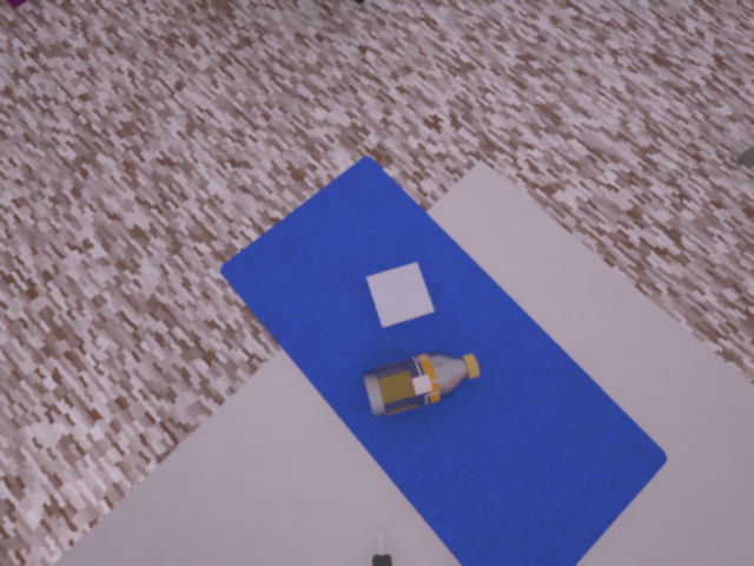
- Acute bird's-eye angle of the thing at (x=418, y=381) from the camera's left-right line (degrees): 15°
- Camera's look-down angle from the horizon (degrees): 73°
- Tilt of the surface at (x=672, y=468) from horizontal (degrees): 1°
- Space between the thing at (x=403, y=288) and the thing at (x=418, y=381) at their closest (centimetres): 5.7 centimetres
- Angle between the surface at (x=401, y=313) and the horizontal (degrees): 1°
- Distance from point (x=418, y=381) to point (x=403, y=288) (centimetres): 14.6 centimetres
